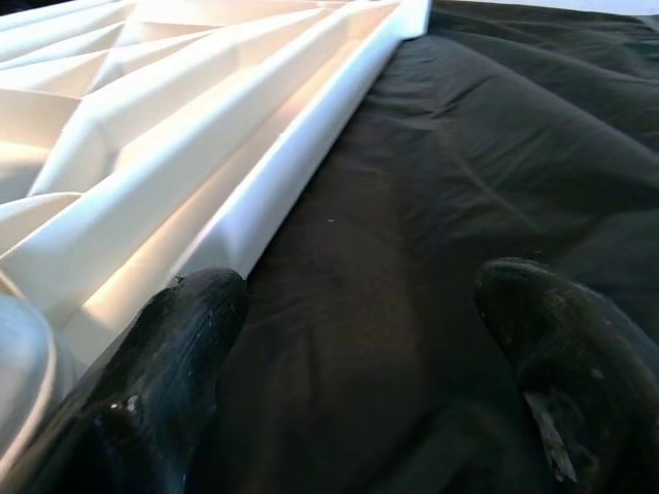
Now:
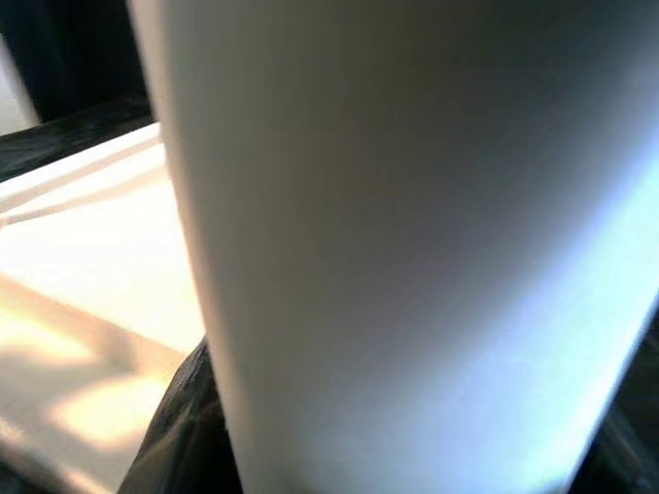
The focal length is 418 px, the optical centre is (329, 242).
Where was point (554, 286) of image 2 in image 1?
out of view
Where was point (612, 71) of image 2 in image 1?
out of view
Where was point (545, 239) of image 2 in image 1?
out of view
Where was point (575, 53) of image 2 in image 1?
out of view
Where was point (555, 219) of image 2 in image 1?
out of view
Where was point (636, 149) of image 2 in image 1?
out of view
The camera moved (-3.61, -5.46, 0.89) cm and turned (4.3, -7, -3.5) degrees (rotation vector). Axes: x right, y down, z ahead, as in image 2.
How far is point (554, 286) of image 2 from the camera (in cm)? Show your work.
Same point in image 1: out of view, so can't triangulate
Estimated depth ≈ 5.2 cm
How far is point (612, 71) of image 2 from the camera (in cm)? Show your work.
Same point in image 1: out of view, so can't triangulate
Estimated depth ≈ 4.1 cm
